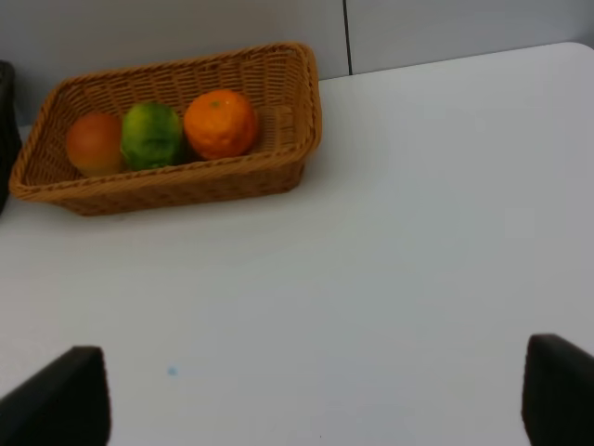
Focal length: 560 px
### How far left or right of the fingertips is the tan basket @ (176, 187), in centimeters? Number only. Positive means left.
+11.2

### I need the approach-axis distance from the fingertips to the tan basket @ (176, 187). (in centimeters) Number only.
39.0

